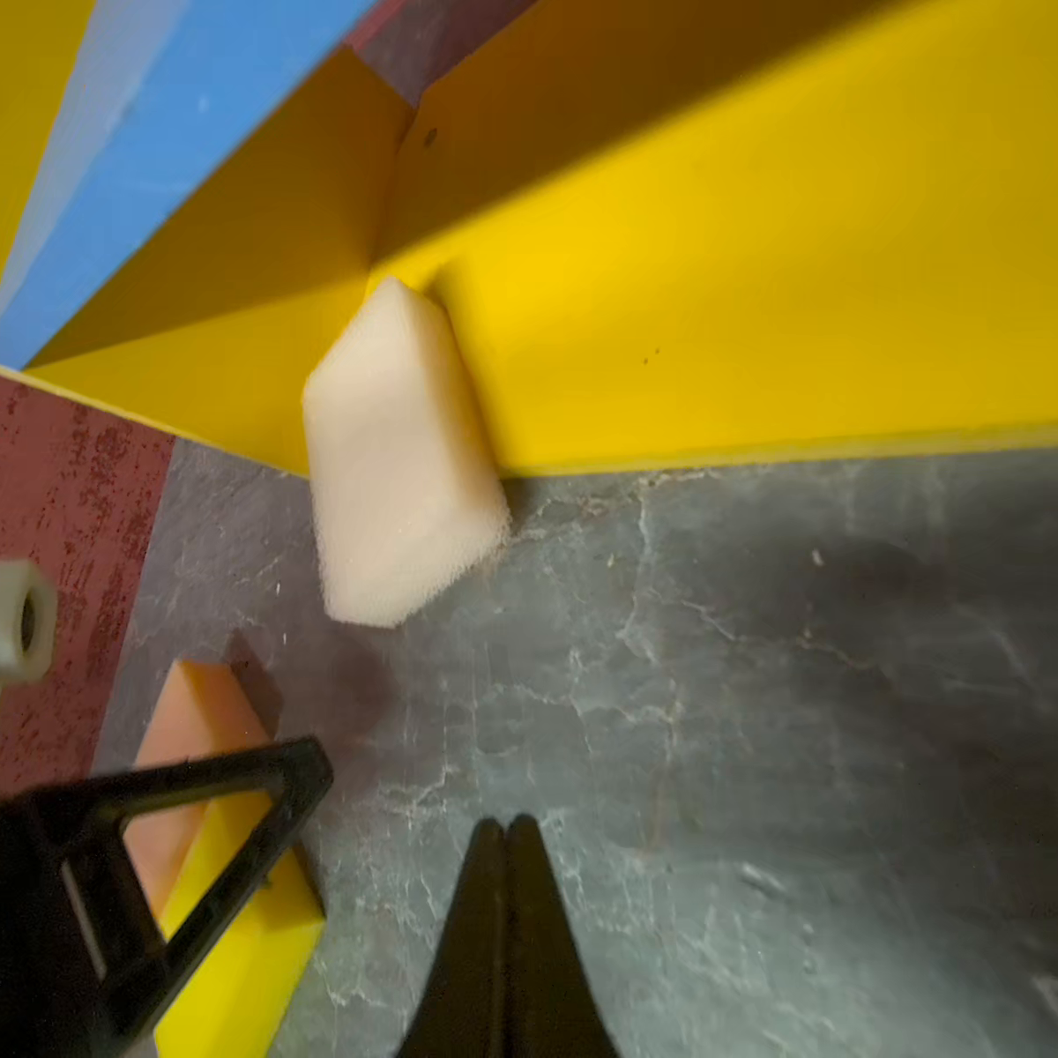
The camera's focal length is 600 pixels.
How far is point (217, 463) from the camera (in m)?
0.423
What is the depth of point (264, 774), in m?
0.187
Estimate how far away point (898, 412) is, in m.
0.127
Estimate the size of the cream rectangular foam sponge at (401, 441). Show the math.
Actual size ≈ 11.7 cm
Opposite edges: (382, 283), (422, 605)
Apparent size = sqrt((422 - 382)^2 + (605 - 283)^2) = 324 px
